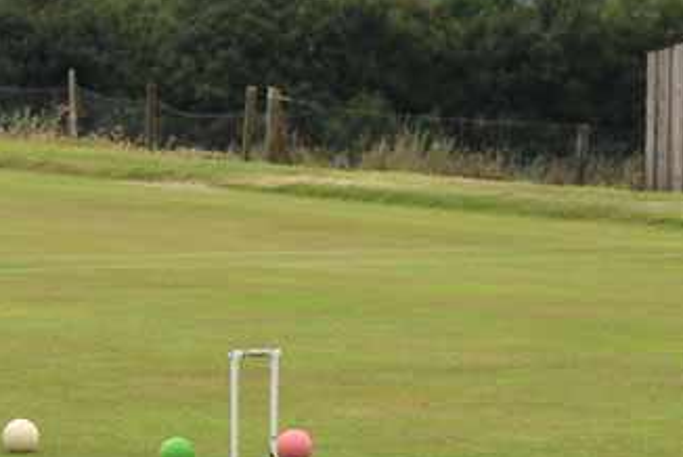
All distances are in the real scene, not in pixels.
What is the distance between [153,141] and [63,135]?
3.36 m

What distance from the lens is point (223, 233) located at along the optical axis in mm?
36019

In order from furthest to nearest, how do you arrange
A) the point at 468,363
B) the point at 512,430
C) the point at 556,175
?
the point at 556,175 > the point at 468,363 > the point at 512,430

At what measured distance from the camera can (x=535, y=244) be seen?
34902 millimetres

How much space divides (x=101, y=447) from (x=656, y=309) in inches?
395

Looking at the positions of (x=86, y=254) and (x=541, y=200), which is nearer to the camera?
(x=86, y=254)

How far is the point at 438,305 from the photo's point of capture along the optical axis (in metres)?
25.1

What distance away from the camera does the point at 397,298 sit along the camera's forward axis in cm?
2584

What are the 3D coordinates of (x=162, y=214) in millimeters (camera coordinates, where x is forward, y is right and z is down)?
(39939, -1671, -127)

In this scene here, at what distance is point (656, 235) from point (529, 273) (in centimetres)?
787

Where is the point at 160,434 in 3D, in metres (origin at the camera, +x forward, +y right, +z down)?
(15.74, -0.67, 0.76)

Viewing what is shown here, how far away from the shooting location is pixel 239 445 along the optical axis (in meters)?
15.2

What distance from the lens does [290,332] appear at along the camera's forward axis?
22.2 meters

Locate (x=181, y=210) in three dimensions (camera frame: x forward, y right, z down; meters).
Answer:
(41.00, -1.54, -0.17)

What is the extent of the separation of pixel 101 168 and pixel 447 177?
4.31 metres

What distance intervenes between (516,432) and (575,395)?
197 cm

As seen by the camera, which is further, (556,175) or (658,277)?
(556,175)

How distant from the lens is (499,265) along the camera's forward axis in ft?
101

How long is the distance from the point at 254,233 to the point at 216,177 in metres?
13.8

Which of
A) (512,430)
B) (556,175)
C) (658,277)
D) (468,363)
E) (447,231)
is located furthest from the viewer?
(556,175)

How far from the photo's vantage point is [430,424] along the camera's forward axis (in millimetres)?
16241

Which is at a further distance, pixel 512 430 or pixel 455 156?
pixel 455 156

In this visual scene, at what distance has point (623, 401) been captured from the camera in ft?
57.1
